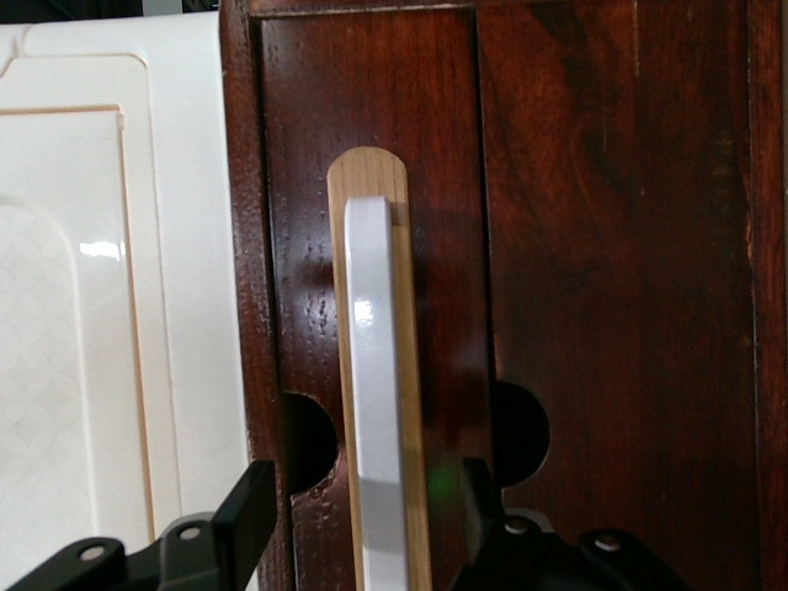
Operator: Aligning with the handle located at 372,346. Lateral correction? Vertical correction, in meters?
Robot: right by 0.004, then up by 0.041
